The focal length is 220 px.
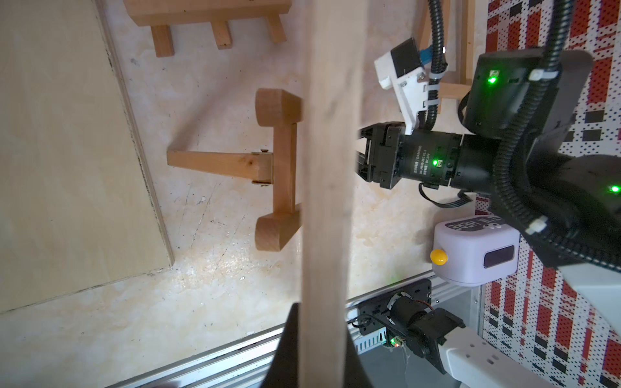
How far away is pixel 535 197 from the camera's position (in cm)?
17.2

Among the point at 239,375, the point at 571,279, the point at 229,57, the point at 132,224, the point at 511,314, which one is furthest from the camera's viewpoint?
the point at 511,314

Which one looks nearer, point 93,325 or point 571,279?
point 571,279

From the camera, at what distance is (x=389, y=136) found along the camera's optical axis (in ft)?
0.794

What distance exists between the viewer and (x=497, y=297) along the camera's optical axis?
58.7cm

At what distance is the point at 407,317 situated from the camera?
421mm

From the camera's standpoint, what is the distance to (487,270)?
44.1 cm

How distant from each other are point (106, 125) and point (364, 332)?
0.556 meters

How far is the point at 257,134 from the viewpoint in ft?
1.140

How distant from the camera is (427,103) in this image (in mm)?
247

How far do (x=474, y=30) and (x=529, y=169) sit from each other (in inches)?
17.55

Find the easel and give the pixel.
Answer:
[282,168]

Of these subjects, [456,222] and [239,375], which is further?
[456,222]

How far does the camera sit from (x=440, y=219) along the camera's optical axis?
20.49 inches

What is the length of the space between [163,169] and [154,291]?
0.175 m

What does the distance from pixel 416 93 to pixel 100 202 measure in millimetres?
406

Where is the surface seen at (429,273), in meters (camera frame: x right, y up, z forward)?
(0.283, -0.187, 0.535)

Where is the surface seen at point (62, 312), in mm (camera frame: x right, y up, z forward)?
(-343, -154, 297)
